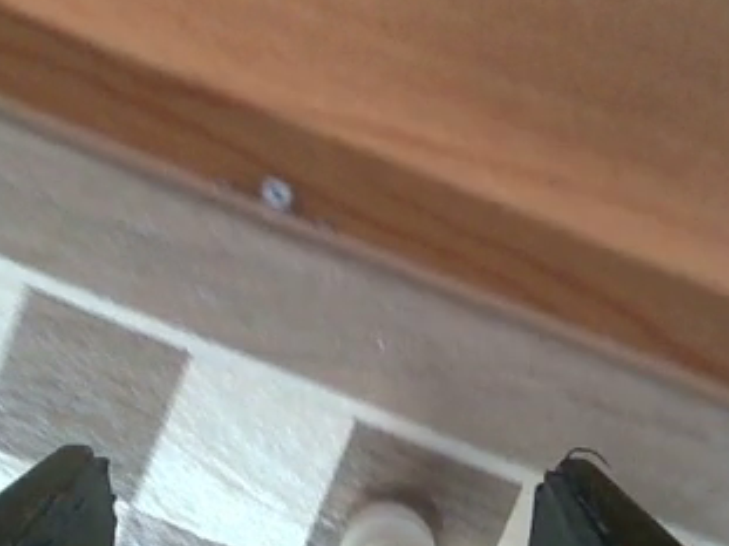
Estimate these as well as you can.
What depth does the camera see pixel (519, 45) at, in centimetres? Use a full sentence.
Pixel (519, 45) has a depth from the camera of 17.5 centimetres.

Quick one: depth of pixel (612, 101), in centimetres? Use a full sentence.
From the lens, pixel (612, 101) is about 17.6 centimetres away.

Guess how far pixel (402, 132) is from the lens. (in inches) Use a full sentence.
The estimated depth of pixel (402, 132) from the camera is 7.0 inches.

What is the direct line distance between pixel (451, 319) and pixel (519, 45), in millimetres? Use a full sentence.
The 3D distance between pixel (451, 319) and pixel (519, 45) comes to 56 millimetres.

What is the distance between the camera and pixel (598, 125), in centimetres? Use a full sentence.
Pixel (598, 125) is at a depth of 17.7 centimetres.

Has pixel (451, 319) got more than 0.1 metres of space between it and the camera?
yes

